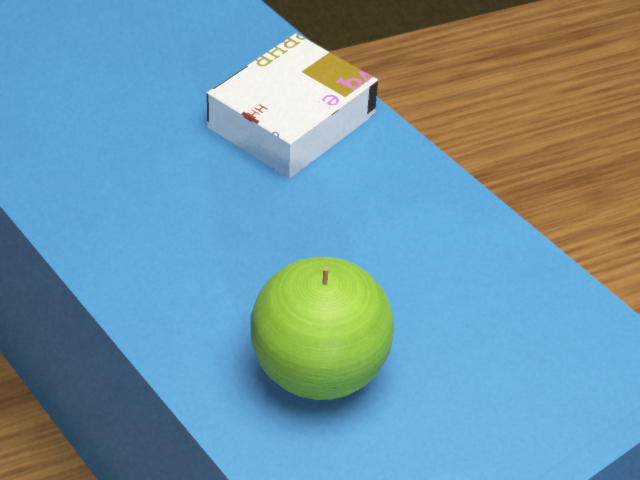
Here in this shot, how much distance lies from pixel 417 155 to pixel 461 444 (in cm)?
21.6

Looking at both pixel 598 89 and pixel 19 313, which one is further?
pixel 598 89

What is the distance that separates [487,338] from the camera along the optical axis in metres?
0.697

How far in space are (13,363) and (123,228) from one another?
20.7 cm

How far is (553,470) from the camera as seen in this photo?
639 millimetres

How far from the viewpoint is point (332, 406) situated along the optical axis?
26.04 inches

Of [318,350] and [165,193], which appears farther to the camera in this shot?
[165,193]

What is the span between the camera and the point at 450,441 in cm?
64.9

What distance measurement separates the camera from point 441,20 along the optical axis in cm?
245.6

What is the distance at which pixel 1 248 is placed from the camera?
791 millimetres

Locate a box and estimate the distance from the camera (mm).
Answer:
(291, 104), 781 mm

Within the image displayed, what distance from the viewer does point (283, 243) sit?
740 mm

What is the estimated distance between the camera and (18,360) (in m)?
0.882

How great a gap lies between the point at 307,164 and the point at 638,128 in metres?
0.438

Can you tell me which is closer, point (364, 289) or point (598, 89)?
point (364, 289)

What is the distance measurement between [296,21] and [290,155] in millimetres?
1710

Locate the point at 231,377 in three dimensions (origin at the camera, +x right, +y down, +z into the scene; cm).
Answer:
(-4.6, 7.2, 67.2)

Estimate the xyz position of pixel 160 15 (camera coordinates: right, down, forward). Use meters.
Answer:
(-0.110, -0.155, 0.886)
